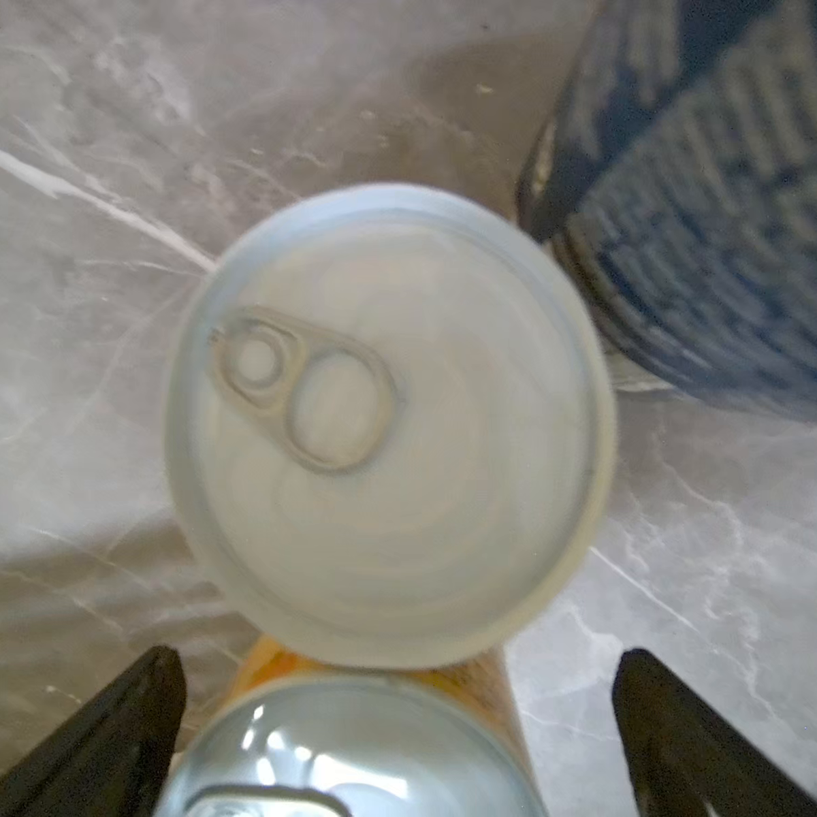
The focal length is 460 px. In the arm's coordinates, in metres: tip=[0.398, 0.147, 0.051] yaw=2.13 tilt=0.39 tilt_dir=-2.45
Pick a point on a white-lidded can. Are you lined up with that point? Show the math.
White-lidded can: pixel (386, 424)
Where the gripper would land: (392, 673)
Error right in the image: about -0.001 m
Error up in the image: about 0.050 m
Image right, in the arm's axes = (cos(yaw), sin(yaw)) = (cos(2.13), sin(2.13)) = (-0.531, 0.848)
Image up, in the arm's axes = (-sin(yaw), cos(yaw)) = (-0.848, -0.531)
Move = error right * image right + error up * image up = -0.001 * (-0.531, 0.848) + 0.050 * (-0.848, -0.531) = (-0.042, -0.027) m
New position = tip + move = (0.398, 0.147) + (-0.042, -0.027) = (0.356, 0.120) m
Distance to move = sqrt((-0.042)^2 + (-0.027)^2) = 0.050 m
Lined up (within 0.02 m)? 0.050 >= 0.02, so no
